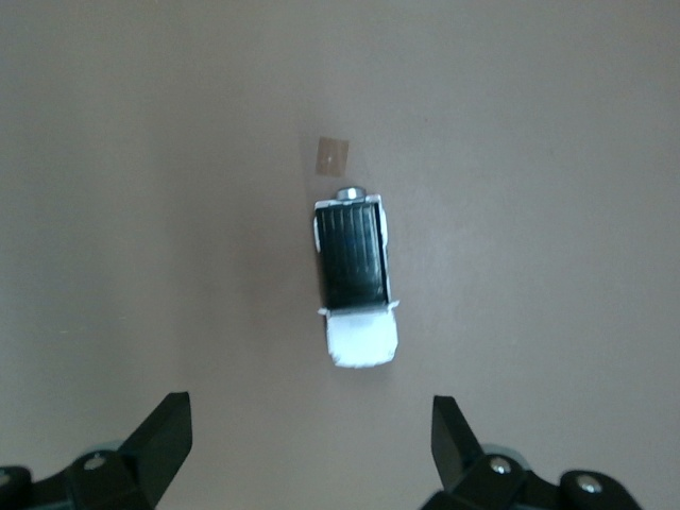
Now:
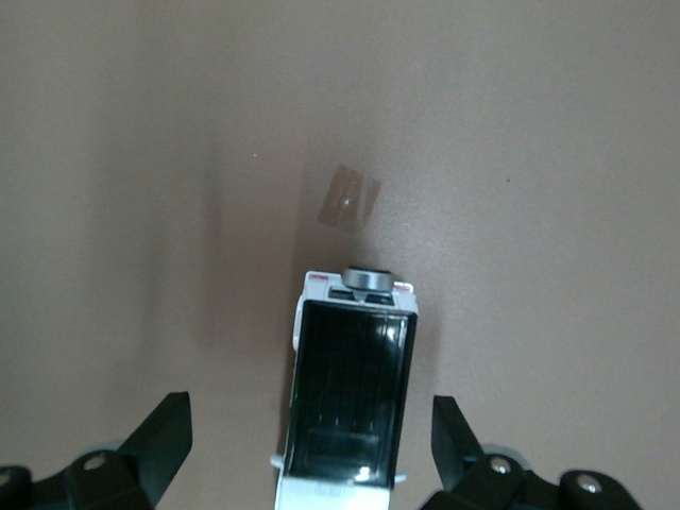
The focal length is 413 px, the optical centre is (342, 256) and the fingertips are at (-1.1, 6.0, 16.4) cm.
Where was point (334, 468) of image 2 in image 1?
[354, 295]
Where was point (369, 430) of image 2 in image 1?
[366, 270]
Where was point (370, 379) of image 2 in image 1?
[361, 248]
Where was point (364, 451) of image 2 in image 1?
[368, 281]
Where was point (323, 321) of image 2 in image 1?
[328, 218]
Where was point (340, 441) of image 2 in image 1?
[353, 281]
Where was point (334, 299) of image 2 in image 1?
[331, 205]
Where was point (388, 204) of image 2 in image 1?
[356, 154]
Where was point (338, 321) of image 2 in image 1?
[336, 216]
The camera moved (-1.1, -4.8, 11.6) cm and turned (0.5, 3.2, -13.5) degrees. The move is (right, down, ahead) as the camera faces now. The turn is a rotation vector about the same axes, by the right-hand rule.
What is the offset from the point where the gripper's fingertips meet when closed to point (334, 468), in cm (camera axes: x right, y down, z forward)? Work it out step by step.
Match in image 1: (354, 295)
Lens distortion: small
Corrected for the turn = (354, 295) rotated by (-0.5, -3.2, 13.5) degrees = (321, 298)
Shift in y = 298 - 468 = -170 px
Pixels from centre = 298 - 256 = 42 px
Depth = (focal length * move down - pixels from centre * move ahead) / shift = (413 * (-4.8) - 42 * 11.6) / (-170) = (-1982.4 - 487.2) / (-170) = -2469.6 / (-170) = 14.5 cm
Right of the camera = (x - centre x) * depth / focal length = (334 - 342) * 14.5 / 413 = -0.3 cm
Down from the camera = (y - centre y) * depth / focal length = (468 - 256) * 14.5 / 413 = 7.4 cm
Offset = (right, down, depth) - fingertips = (-0.3, 7.4, 14.5) - (-1.1, 6.0, 16.4) = (0.8, 1.4, -1.9) cm
Between the fingers? maybe
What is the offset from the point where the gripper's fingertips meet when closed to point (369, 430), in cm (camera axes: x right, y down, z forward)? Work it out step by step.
Match in image 1: (366, 270)
Lens distortion: small
Corrected for the turn = (366, 270) rotated by (-0.5, -3.2, 13.5) degrees = (339, 276)
Shift in y = 276 - 430 = -154 px
Pixels from centre = 276 - 256 = 20 px
Depth = (focal length * move down - pixels from centre * move ahead) / shift = (413 * (-4.8) - 20 * 11.6) / (-154) = (-1982.4 - 232) / (-154) = -2214.4 / (-154) = 14.4 cm
Right of the camera = (x - centre x) * depth / focal length = (369 - 342) * 14.4 / 413 = 0.9 cm
Down from the camera = (y - centre y) * depth / focal length = (430 - 256) * 14.4 / 413 = 6.1 cm
Offset = (right, down, depth) - fingertips = (0.9, 6.1, 14.4) - (-1.1, 6.0, 16.4) = (2.0, 0.1, -2.0) cm
Between the fingers? yes
